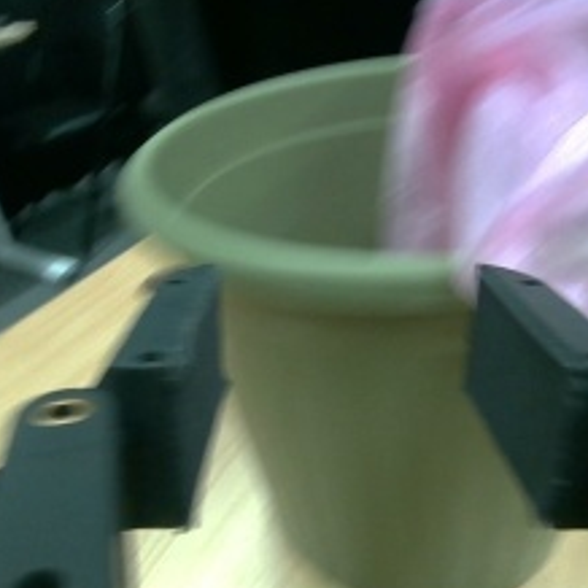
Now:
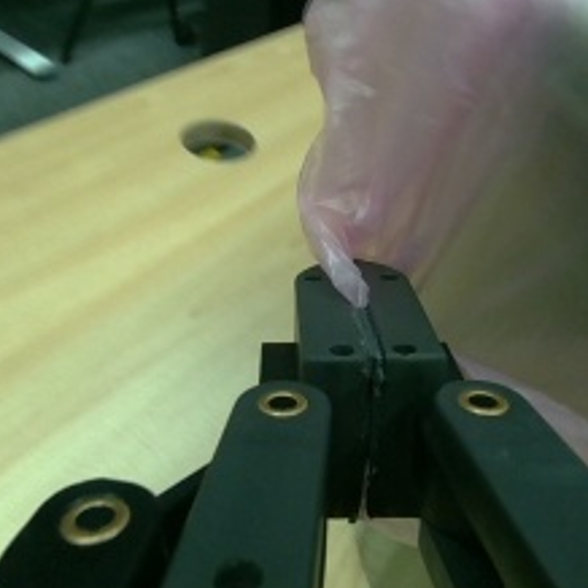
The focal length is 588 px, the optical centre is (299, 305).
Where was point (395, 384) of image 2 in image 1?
on the gripper
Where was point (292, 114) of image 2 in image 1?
hidden
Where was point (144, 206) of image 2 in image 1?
[120, 336]
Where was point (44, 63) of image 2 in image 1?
[70, 265]
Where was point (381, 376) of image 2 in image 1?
moved
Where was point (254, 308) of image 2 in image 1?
hidden
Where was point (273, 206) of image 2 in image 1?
hidden
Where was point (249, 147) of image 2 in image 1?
hidden
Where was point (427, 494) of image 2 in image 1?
on the gripper
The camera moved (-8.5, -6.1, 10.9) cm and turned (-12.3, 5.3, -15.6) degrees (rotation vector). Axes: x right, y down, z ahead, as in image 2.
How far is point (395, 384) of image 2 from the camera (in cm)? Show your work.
In image 1: it moves with the camera, so can't triangulate
Depth by eye ≈ 8.3 cm
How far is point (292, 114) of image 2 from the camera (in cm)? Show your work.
In image 1: hidden, so can't triangulate
Depth by eye ≈ 42.8 cm
